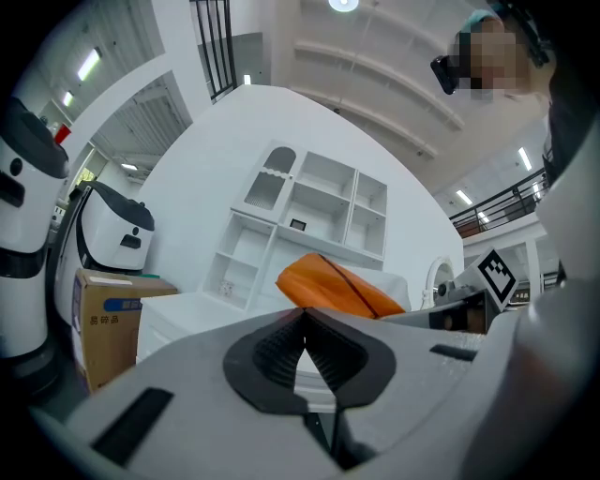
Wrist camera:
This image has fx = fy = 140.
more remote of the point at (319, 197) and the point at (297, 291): The point at (319, 197).
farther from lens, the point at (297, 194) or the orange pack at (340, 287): The point at (297, 194).
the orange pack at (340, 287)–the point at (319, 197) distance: 894 mm.
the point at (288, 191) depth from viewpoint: 849 mm.
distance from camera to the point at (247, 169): 1133 mm.
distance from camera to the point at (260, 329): 69 mm.
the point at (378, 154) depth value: 1364 mm.
